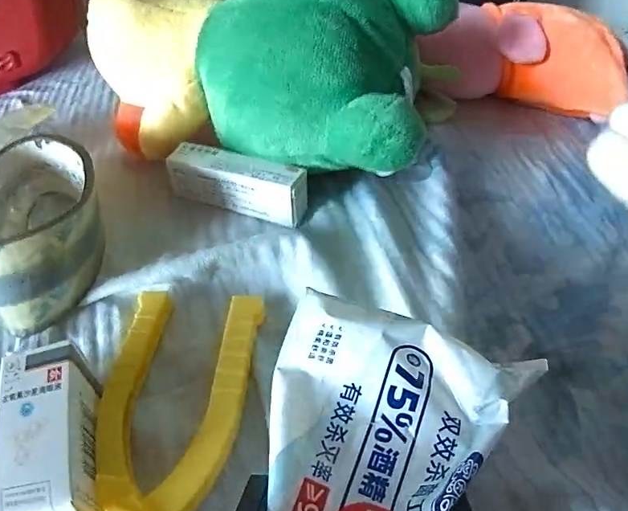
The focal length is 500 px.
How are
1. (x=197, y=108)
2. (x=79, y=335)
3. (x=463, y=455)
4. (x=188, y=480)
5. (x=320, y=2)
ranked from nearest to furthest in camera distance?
(x=463, y=455) → (x=188, y=480) → (x=79, y=335) → (x=320, y=2) → (x=197, y=108)

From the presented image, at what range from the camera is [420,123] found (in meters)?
0.212

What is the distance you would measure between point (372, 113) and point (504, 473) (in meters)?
0.153

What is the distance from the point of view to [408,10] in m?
0.236

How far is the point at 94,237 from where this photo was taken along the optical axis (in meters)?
0.209

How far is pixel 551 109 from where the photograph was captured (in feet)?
1.092

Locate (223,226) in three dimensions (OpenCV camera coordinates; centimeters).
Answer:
(-4.4, -1.5, 24.2)

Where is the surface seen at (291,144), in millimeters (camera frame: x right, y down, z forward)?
(-11, -51, 224)

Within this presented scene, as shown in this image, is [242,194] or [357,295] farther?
[242,194]

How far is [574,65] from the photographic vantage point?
0.991 feet

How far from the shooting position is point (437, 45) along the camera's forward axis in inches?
12.48

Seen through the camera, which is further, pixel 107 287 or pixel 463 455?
pixel 107 287

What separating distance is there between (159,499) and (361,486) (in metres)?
0.072

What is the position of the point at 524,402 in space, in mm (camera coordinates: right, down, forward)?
(80, 54, 171)

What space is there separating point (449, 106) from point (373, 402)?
0.881 feet

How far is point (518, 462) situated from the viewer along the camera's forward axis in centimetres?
15.4

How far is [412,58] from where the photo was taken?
0.247 metres

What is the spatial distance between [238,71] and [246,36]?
1.8 cm

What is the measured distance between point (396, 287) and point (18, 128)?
22.7 cm

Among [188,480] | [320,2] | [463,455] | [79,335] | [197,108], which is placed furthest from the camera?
[197,108]

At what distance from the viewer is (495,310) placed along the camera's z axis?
0.205 meters

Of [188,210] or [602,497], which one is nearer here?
[602,497]

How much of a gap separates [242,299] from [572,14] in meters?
0.320
